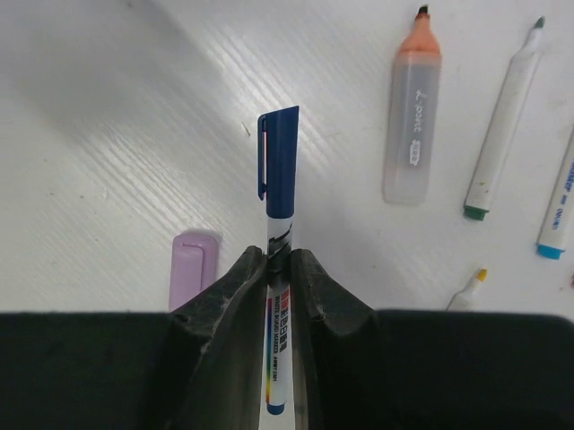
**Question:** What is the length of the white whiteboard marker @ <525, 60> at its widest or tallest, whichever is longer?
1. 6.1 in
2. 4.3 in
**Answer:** 2

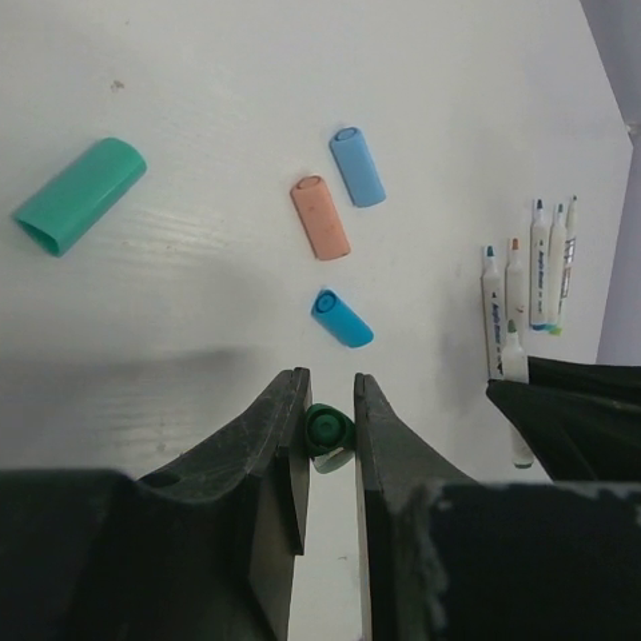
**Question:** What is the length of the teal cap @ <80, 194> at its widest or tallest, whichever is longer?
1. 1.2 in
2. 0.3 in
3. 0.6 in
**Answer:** 1

